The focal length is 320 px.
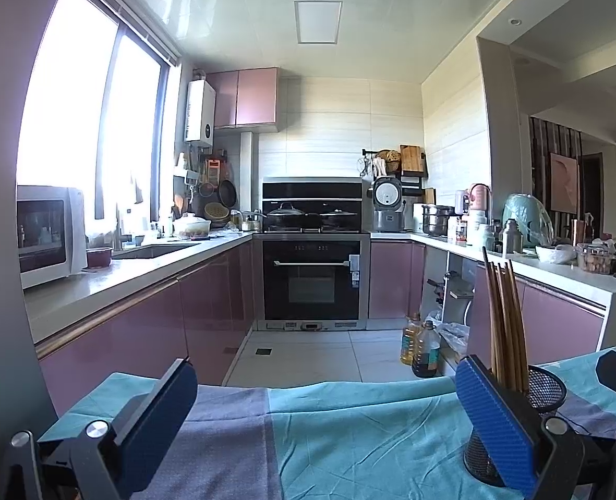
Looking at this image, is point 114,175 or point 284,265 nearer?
point 114,175

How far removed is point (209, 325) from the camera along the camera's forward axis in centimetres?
164.4

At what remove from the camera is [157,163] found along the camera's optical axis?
235.5cm

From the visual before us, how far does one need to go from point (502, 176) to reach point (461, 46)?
1.110 meters

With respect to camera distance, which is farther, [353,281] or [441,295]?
[353,281]

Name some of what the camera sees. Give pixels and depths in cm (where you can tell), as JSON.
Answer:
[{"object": "holder", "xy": [539, 397]}, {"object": "oven", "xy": [312, 277], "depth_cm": 269.2}, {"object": "chopsticks", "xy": [505, 318], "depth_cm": 35.6}]

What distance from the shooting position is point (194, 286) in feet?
4.868

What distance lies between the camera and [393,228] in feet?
9.064

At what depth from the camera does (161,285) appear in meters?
1.209

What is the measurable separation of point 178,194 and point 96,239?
3.446ft

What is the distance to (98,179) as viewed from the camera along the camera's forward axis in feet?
4.992

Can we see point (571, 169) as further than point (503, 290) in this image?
Yes

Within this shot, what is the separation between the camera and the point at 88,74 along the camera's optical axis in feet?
4.089

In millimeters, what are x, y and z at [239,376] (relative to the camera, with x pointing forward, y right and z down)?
(1852, -432, 775)

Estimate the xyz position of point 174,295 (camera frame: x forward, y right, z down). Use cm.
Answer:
(128.3, -57.4, 19.0)

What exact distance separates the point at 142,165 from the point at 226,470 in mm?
2318

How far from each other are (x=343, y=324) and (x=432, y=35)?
2.498 m

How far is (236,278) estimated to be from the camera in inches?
85.33
